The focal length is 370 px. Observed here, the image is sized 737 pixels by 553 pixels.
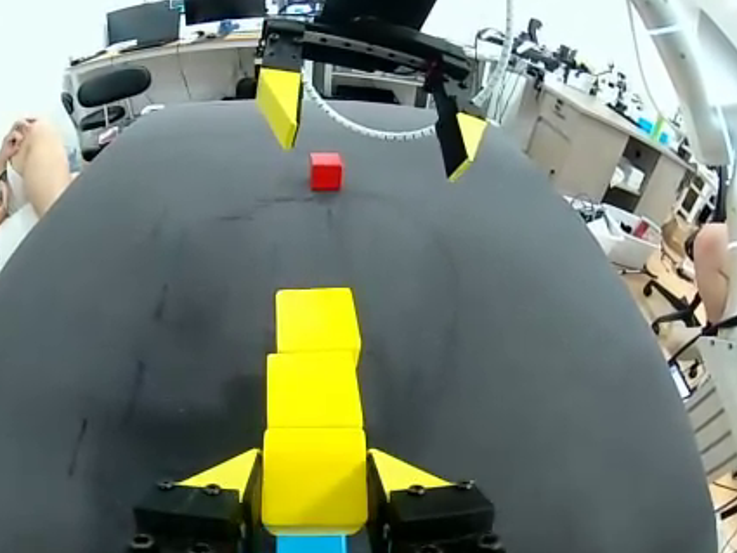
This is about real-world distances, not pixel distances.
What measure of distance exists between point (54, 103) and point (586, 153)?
3196 mm

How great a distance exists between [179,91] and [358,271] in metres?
2.956

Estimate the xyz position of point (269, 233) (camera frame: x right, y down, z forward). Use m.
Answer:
(-0.087, -0.039, 0.315)

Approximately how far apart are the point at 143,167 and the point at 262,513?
0.457 m

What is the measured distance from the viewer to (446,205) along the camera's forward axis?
0.392 m

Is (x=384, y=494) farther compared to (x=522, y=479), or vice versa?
(x=522, y=479)

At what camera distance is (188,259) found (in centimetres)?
27.8

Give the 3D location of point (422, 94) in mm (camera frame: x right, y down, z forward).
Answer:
(446, -1387, 2528)

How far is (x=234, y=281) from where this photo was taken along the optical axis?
26.6 cm

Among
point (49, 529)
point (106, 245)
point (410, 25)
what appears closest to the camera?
point (49, 529)

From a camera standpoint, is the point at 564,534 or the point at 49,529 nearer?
the point at 49,529

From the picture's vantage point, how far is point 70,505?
0.122m

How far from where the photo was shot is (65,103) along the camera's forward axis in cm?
147.0

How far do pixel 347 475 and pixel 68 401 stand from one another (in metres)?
0.204

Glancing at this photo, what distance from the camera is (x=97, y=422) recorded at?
0.164 metres

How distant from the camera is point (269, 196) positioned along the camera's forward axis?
1.178 ft

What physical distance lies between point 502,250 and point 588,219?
175.8 cm

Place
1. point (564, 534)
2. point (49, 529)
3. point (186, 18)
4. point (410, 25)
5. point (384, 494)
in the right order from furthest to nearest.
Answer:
point (186, 18) → point (410, 25) → point (564, 534) → point (49, 529) → point (384, 494)

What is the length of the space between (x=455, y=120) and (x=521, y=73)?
2.311m

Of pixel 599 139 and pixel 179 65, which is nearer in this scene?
pixel 599 139

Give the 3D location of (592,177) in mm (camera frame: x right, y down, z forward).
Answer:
(1263, -575, 1719)

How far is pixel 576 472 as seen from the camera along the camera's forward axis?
0.190 m

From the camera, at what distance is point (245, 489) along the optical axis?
75 mm
